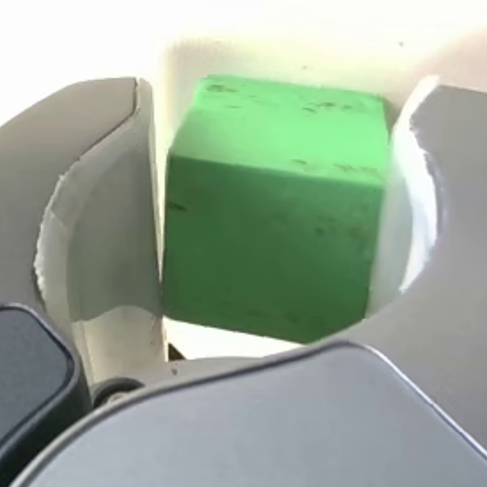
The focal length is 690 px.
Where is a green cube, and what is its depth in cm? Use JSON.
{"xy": [275, 204], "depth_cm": 12.0}
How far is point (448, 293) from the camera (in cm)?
6.6
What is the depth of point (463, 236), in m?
0.073
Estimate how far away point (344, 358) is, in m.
0.061
